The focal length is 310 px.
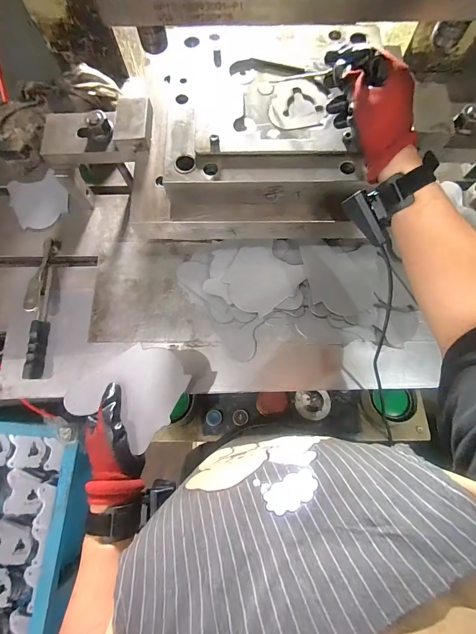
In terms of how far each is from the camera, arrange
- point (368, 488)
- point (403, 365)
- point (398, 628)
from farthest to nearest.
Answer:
point (403, 365), point (368, 488), point (398, 628)

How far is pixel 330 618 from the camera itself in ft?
0.58

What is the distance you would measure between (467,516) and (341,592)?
87 mm

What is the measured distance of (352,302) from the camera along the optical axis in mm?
529

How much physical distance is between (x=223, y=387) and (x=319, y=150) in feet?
1.29

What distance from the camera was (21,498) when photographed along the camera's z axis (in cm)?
116.7

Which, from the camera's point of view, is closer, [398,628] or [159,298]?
[398,628]

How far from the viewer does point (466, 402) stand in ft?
0.86

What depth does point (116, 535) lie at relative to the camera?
0.36 metres

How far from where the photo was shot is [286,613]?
7.27 inches

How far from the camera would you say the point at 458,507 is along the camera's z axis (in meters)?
0.19

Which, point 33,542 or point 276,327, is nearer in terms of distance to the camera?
point 276,327

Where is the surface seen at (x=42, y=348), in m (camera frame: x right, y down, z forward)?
(-0.353, 0.057, 0.567)

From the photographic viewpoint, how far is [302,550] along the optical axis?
21.6 centimetres

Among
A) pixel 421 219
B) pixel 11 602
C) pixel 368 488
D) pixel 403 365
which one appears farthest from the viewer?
pixel 11 602

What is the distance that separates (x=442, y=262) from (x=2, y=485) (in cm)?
155.9

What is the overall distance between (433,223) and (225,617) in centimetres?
36.7

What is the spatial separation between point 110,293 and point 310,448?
469mm

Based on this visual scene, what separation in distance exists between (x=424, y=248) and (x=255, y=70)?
0.37m

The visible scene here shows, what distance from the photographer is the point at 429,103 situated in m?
0.47

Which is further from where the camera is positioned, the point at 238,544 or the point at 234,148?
the point at 234,148

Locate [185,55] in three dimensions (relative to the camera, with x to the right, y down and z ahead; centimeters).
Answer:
(-7.9, -39.9, 48.2)

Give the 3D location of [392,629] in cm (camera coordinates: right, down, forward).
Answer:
(8.1, 16.3, 16.3)
